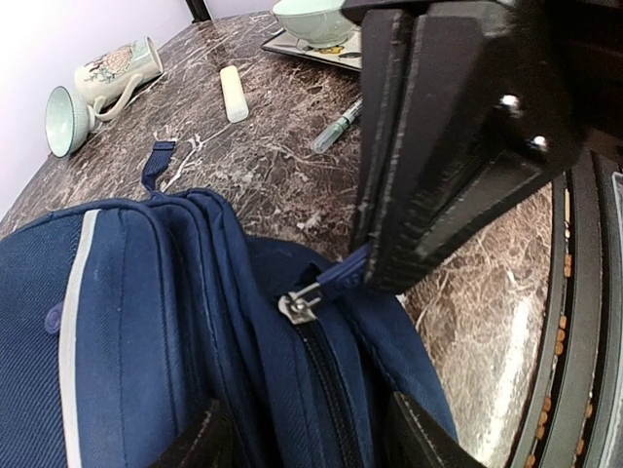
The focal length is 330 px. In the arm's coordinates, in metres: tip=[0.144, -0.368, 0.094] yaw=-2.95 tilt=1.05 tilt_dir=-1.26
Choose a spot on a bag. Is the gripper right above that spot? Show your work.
Bag: pixel (150, 351)
Going straight down, the gripper lands at: (311, 412)
Offset right in the picture ~ -0.054 m
Offset up in the picture ~ 0.019 m
Picture right, in the arm's axes = (cos(yaw), sin(yaw)) = (cos(-2.95), sin(-2.95)) = (-0.982, -0.190)
Picture up, in the arm's axes = (-sin(yaw), cos(yaw)) = (0.190, -0.982)
Move = offset right * picture right + offset up * picture up = -0.054 * (-0.982, -0.190) + 0.019 * (0.190, -0.982) = (0.057, -0.008) m
Target = tip + move = (0.144, -0.368) + (0.057, -0.008) = (0.201, -0.376) m
Distance to move = sqrt(0.057**2 + (-0.008)**2) = 0.058 m
Lined up (within 0.02 m)? 0.058 >= 0.02, so no
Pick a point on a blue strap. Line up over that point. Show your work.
Blue strap: pixel (157, 165)
Going straight down, the gripper lands at: (311, 412)
Offset right in the picture ~ -0.182 m
Offset up in the picture ~ 0.249 m
Picture right, in the arm's axes = (cos(yaw), sin(yaw)) = (cos(-2.95), sin(-2.95)) = (-0.982, -0.190)
Picture up, in the arm's axes = (-sin(yaw), cos(yaw)) = (0.190, -0.982)
Move = offset right * picture right + offset up * picture up = -0.182 * (-0.982, -0.190) + 0.249 * (0.190, -0.982) = (0.226, -0.210) m
Target = tip + move = (0.144, -0.368) + (0.226, -0.210) = (0.370, -0.578) m
Distance to move = sqrt(0.226**2 + (-0.210)**2) = 0.309 m
Lined up already (within 0.02 m)? 0.309 >= 0.02, so no
